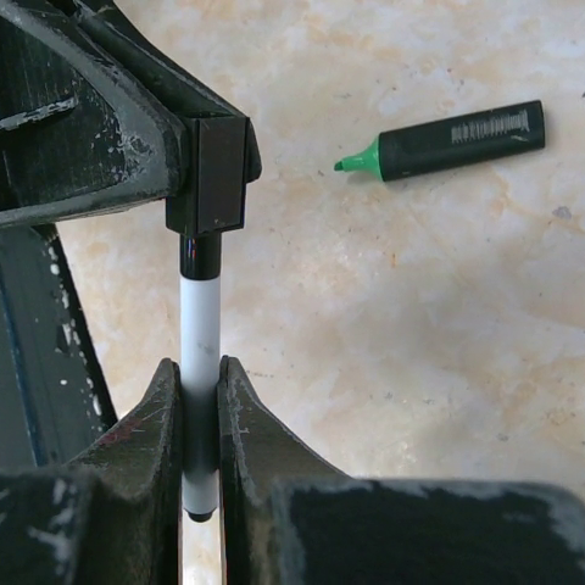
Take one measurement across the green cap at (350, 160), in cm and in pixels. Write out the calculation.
True span ≈ 2.3 cm
Edge pixels: (336, 162), (378, 158)
Span in pixels = √((378 − 336)² + (162 − 158)²) = 42 px
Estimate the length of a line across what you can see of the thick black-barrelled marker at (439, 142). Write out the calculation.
True span ≈ 2.5 cm
Edge pixels: (435, 121), (445, 168)
Span in pixels = √((445 − 435)² + (168 − 121)²) = 48 px
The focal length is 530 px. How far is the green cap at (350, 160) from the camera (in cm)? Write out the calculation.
Distance = focal length × true span ÷ span in pixels = 530 × 2.3 ÷ 42 = 29.0 cm
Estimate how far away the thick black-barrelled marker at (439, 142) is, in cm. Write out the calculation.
Distance = focal length × true span ÷ span in pixels = 530 × 2.5 ÷ 48 = 27.6 cm
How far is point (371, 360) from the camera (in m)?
0.258
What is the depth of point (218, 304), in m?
0.118
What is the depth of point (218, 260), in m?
0.114
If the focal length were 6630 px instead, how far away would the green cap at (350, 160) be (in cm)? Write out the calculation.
Distance = focal length × true span ÷ span in pixels = 6630 × 2.3 ÷ 42 = 363.1 cm
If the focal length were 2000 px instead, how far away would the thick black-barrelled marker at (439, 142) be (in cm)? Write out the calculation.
Distance = focal length × true span ÷ span in pixels = 2000 × 2.5 ÷ 48 = 104.2 cm
